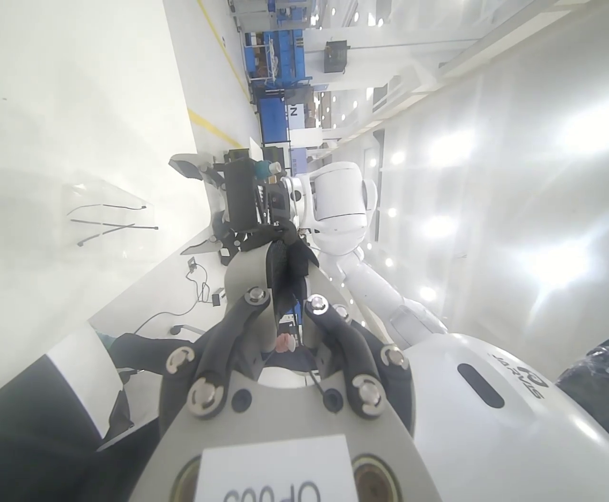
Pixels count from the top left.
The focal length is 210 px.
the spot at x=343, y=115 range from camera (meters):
6.02
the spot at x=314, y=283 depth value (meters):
0.11
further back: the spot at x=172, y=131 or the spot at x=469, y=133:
spot at x=469, y=133
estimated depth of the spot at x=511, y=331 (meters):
3.59
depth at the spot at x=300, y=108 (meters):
5.52
